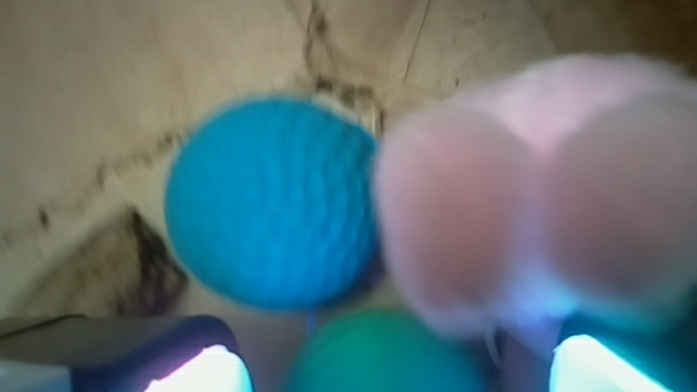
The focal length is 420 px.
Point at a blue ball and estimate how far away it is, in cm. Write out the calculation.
Pixel: (271, 210)
Endpoints: (269, 98), (272, 308)
Span in the image = √((272 − 269)² + (308 − 98)²) = 210 px
Physical span ≈ 4.1 cm
Distance = focal length × physical span / span in the image = 420 × 4.1 / 210 = 8.2 cm
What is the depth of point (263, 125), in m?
0.080
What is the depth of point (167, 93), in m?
0.100
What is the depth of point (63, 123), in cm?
9.8
